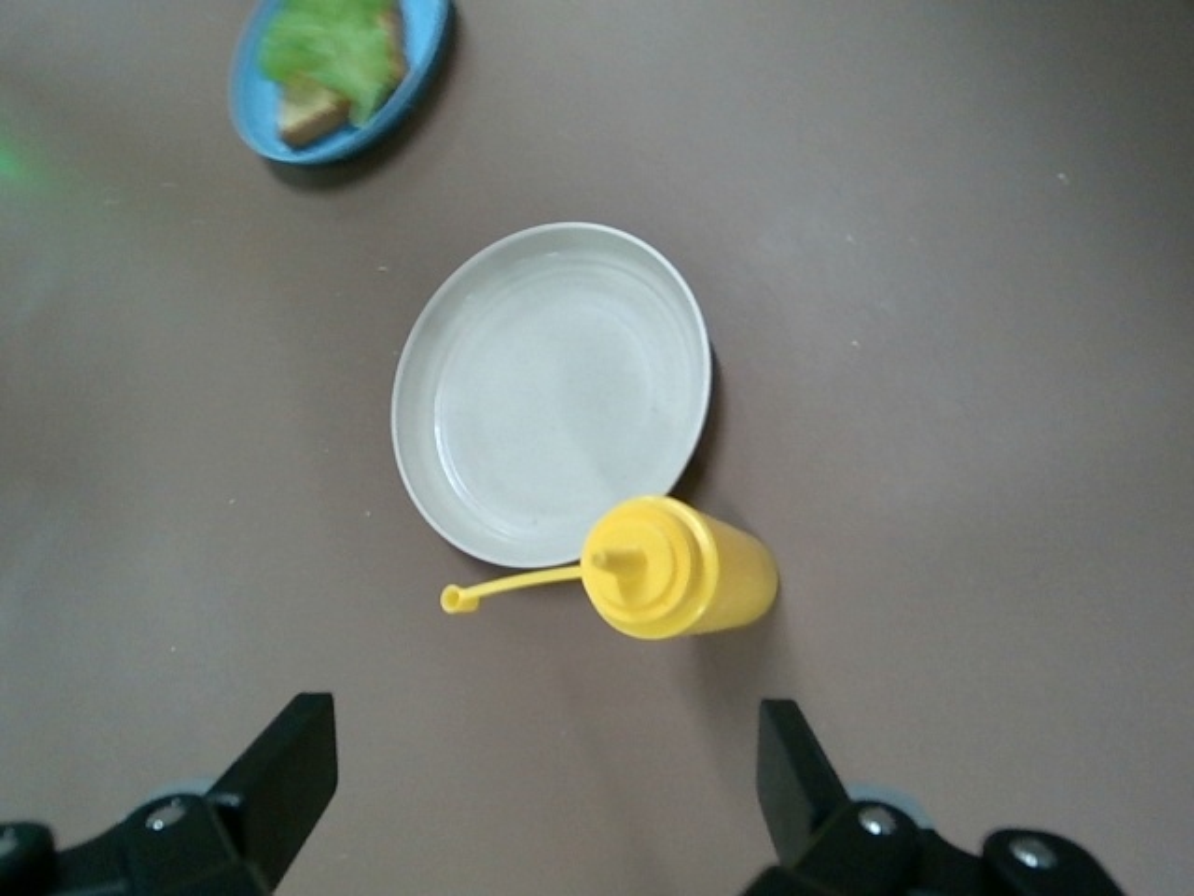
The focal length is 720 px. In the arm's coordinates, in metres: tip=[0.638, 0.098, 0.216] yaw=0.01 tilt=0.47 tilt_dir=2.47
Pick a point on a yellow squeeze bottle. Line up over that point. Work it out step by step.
Yellow squeeze bottle: at (665, 570)
Spot straight below the gripper: (737, 638)
Error right in the image ≈ 0.007 m, after correcting for the viewing angle (in raw pixels, the point is left of the landing spot)
Error up in the image ≈ 0.033 m
Image right, in the arm's axes = (cos(yaw), sin(yaw)) = (cos(0.01), sin(0.01)) = (1.000, 0.010)
Image up, in the arm's axes = (-sin(yaw), cos(yaw)) = (-0.010, 1.000)
Move = error right · image right + error up · image up = 0.007 · (1.000, 0.010) + 0.033 · (-0.010, 1.000) = (0.007, 0.033) m
Target = tip + move = (0.638, 0.098) + (0.007, 0.033) = (0.645, 0.131) m
Distance to move = √(0.007² + 0.033²) = 0.034 m
Lined up already (within 0.02 m)? 0.034 ≥ 0.02, so no
